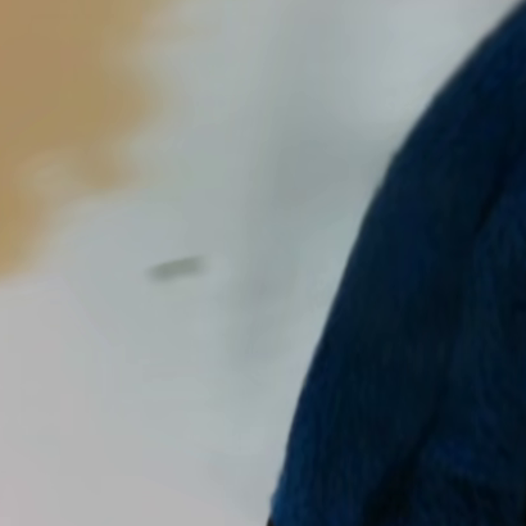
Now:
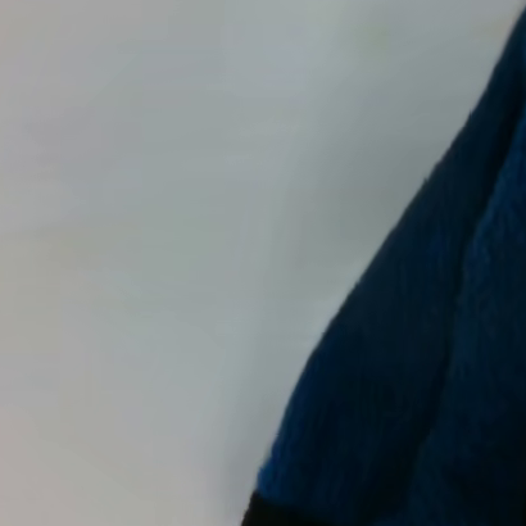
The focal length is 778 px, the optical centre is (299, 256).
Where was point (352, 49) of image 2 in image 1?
out of view
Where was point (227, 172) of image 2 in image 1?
out of view
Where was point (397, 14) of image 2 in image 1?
out of view
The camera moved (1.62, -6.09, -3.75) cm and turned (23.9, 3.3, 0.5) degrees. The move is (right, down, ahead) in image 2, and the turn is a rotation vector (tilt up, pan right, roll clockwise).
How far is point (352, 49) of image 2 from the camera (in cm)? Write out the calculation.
Same point in image 1: out of view, so can't triangulate
Depth by eye: about 15.5 cm
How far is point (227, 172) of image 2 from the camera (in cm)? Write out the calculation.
Same point in image 1: out of view, so can't triangulate
Depth by eye: about 15.8 cm
